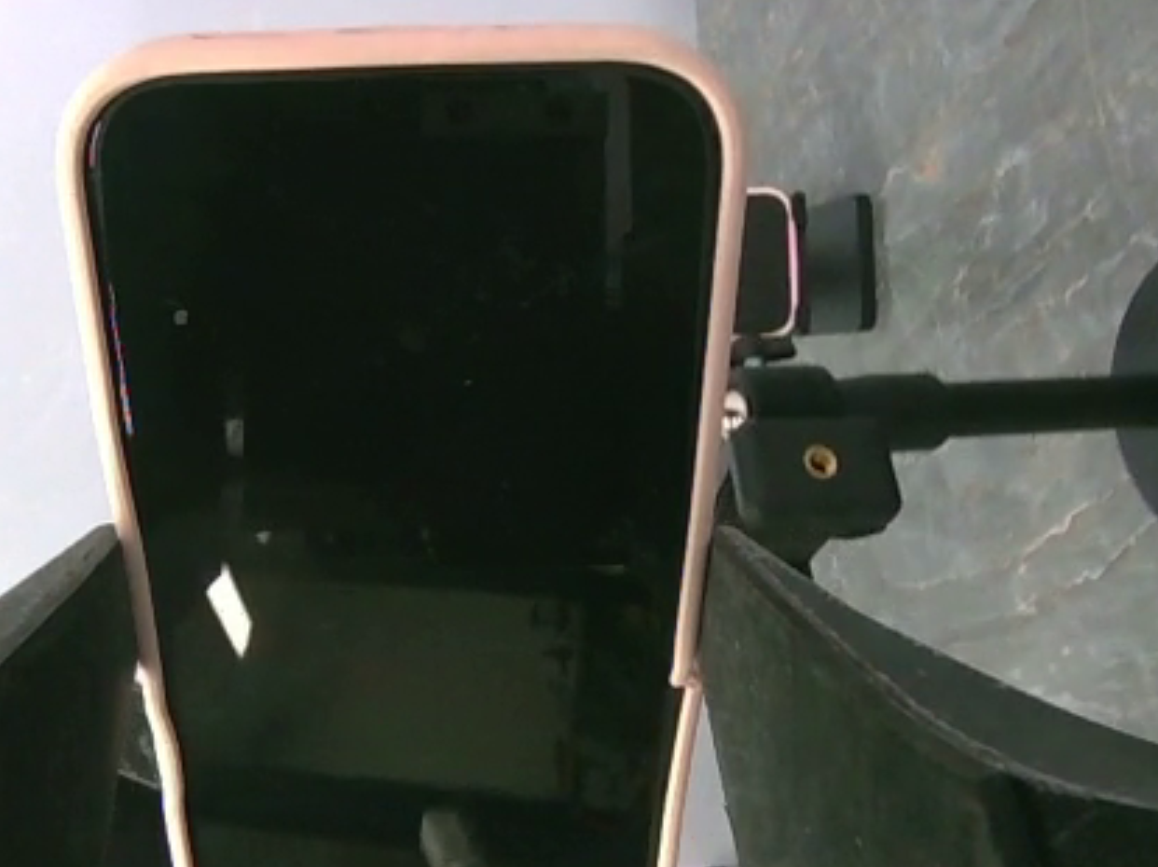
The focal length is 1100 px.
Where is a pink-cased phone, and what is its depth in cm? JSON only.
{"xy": [479, 46], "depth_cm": 11.7}
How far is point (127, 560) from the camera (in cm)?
13.1
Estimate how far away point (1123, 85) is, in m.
0.380
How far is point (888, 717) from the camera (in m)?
0.083
